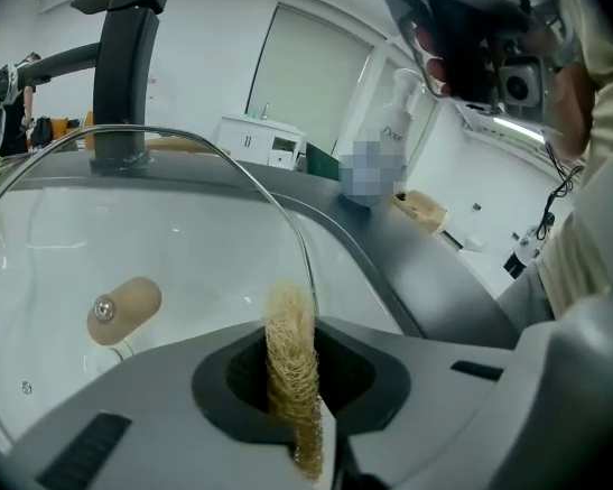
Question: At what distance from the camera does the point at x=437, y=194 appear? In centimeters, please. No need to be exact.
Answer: Around 297 cm.

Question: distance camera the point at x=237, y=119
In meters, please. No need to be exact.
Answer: Roughly 1.49 m from the viewpoint.

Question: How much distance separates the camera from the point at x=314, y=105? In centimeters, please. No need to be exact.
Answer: The point at x=314, y=105 sits about 209 cm away.

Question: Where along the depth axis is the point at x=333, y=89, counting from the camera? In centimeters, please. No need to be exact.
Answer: 198 cm.

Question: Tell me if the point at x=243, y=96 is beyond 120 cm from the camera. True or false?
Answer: true

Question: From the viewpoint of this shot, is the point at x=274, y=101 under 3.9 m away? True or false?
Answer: true

